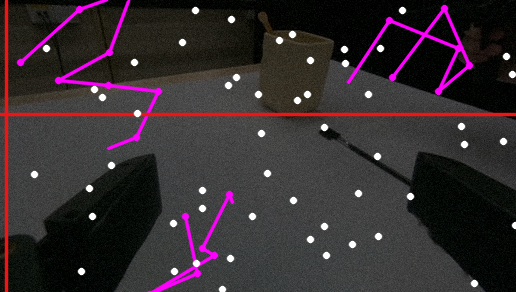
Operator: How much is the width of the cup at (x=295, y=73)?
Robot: about 9.8 centimetres
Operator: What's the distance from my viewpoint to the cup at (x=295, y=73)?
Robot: about 36.0 centimetres
